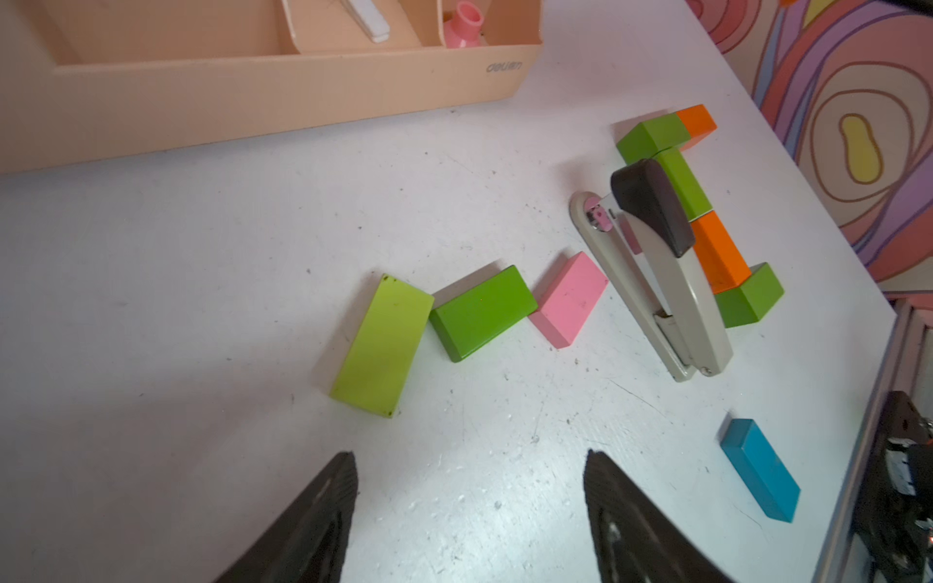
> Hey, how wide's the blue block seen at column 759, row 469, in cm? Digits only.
3.0
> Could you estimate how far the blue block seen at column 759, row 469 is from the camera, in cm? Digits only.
22.4
